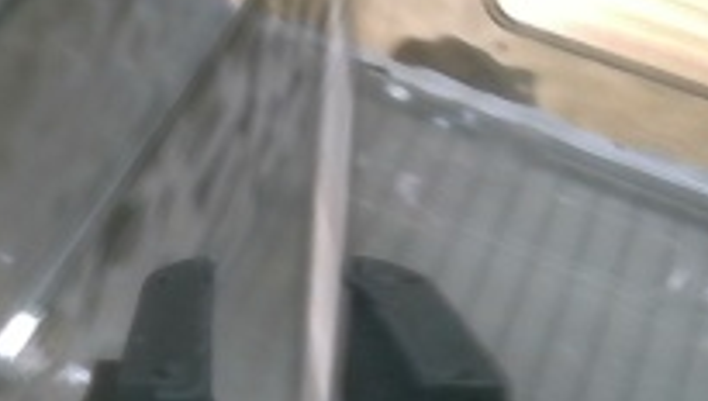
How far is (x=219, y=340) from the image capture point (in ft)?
0.586

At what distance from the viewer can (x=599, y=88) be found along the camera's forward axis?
0.695ft

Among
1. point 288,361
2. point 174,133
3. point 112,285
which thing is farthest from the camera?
point 288,361

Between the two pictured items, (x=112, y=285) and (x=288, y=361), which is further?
(x=288, y=361)

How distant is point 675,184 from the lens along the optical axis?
22.2 centimetres

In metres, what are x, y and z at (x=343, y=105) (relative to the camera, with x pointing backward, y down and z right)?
(-0.220, -0.027, -0.004)

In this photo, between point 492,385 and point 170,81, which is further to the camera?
point 170,81

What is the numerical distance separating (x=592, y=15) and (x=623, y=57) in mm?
14

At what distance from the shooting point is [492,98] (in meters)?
0.227

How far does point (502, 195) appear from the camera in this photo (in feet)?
0.702

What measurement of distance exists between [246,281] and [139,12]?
0.071 meters

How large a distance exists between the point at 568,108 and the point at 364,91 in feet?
0.181

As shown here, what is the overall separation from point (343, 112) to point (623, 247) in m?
0.082

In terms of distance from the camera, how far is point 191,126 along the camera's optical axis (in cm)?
12.7

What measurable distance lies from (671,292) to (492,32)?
3.16 inches

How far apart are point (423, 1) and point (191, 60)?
0.216ft

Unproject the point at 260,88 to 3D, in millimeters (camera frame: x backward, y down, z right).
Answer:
(-157, -23, -20)

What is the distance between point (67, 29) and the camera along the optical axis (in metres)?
0.150

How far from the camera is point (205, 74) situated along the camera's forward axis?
126 mm

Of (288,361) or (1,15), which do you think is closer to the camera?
(1,15)

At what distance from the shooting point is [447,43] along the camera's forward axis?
0.218 m

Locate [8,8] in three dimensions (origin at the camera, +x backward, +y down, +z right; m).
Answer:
(-0.130, -0.035, -0.062)

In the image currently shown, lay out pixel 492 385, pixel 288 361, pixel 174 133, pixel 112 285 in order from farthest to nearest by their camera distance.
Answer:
pixel 288 361
pixel 174 133
pixel 112 285
pixel 492 385
